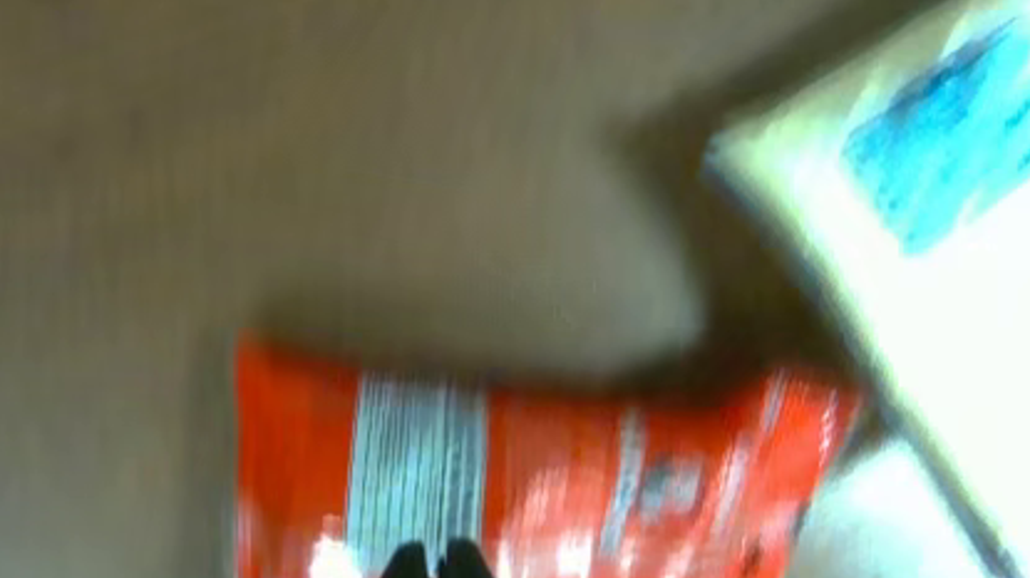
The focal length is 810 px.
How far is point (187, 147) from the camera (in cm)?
19.6
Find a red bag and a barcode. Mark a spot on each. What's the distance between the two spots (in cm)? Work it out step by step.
Red bag: at (626, 504), depth: about 19.2 cm
Barcode: at (418, 470), depth: about 18.9 cm
Difference across the image: about 5.1 cm
Depth difference = 19.2 - 18.9 = 0.3 cm
Straight-line distance = sqrt(difference across the image^2 + depth difference^2) = sqrt(5.1^2 + 0.3^2) = 5.1 cm
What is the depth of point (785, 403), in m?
0.20
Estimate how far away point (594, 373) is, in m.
0.22
